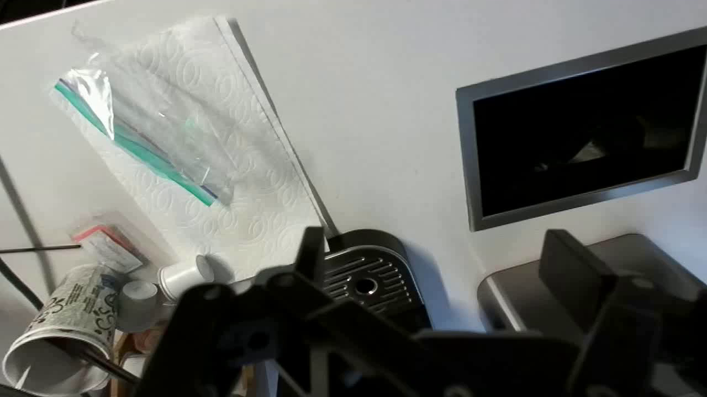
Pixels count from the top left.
Measure the point at (x=674, y=261) to the bin at (x=516, y=284), straight line. Round it. Use a full sentence.
Taking depth into account, the point at (x=674, y=261) and the bin at (x=516, y=284) are 7in apart.
Give me the range from the camera to the bin at (x=516, y=284). Round it. Use a full sentence.
The z-distance from the camera to the bin at (x=516, y=284) is 21in.
Of the two, the point at (x=204, y=82) and the point at (x=674, y=261), which one is farther back? Use a full sentence.
For the point at (x=204, y=82) versus the point at (x=674, y=261), the deeper object is the point at (x=674, y=261).
Determine whether the point at (x=496, y=77) is positioned at a distance of less than 8in from the camera.
Nope
What's the distance to the point at (x=112, y=147) from the camera position? Round it. Use a full sentence.
The point at (x=112, y=147) sits 17in from the camera.
Seen from the camera, which is farther off, the point at (x=20, y=62) or the point at (x=597, y=218)? Use a full sentence.
Measured from the camera, the farther of the point at (x=20, y=62) and the point at (x=597, y=218) is the point at (x=597, y=218).
depth of the point at (x=160, y=38)
Round it. Use a full sentence.
The point at (x=160, y=38) has a depth from the camera of 15in.
how far away is the point at (x=204, y=82) from the point at (x=160, y=38)
Round it. Use a full sentence.
The actual distance between the point at (x=160, y=38) and the point at (x=204, y=82) is close to 2in.
